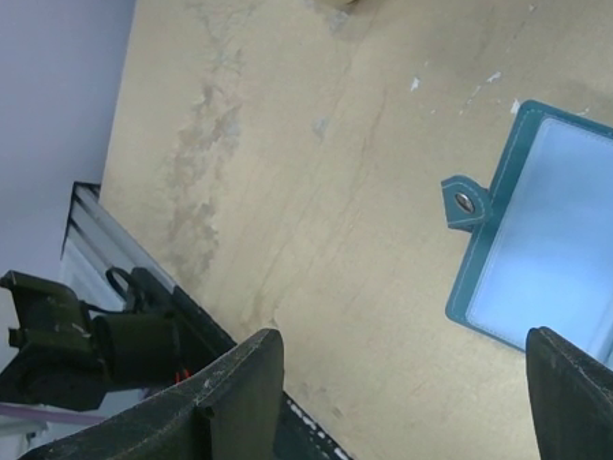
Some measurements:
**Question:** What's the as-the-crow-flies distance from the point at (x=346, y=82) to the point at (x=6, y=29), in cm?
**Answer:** Approximately 41.3 centimetres

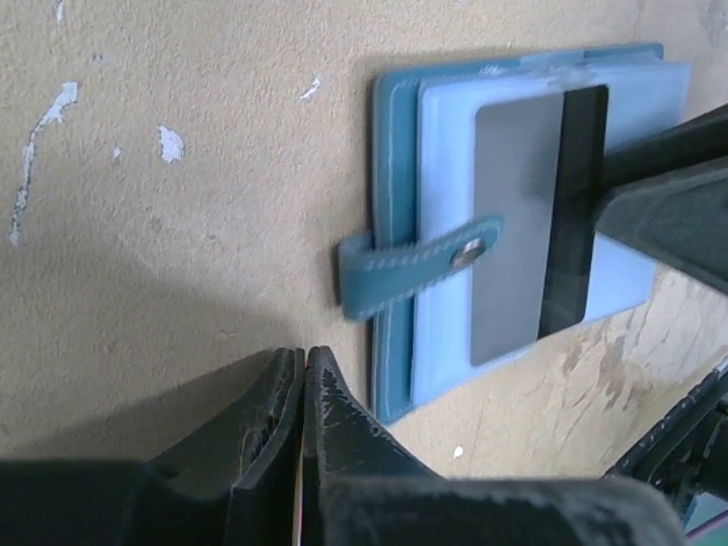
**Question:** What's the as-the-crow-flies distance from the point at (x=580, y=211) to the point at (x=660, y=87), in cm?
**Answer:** Approximately 5.4 centimetres

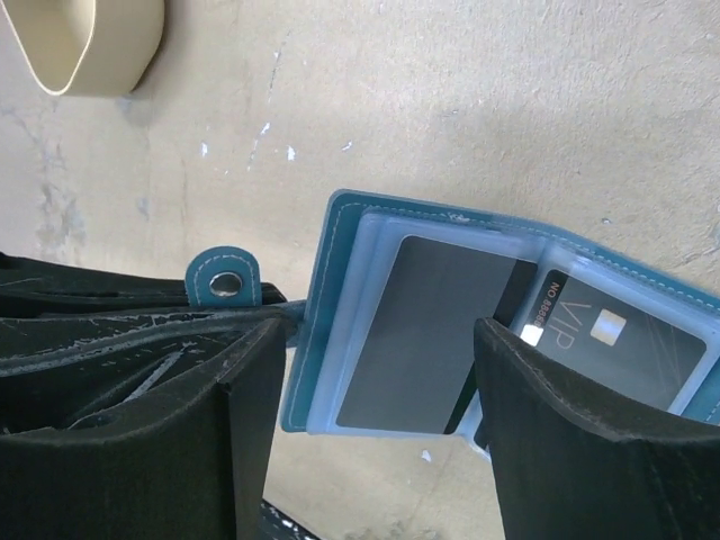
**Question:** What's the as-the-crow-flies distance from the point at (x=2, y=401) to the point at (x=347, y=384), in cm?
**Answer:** Approximately 10.2 centimetres

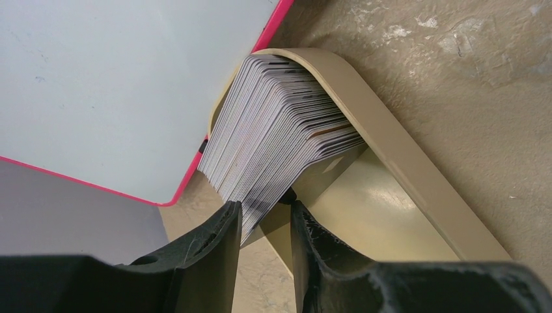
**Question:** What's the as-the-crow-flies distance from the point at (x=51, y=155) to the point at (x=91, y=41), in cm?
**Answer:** Approximately 14.8 centimetres

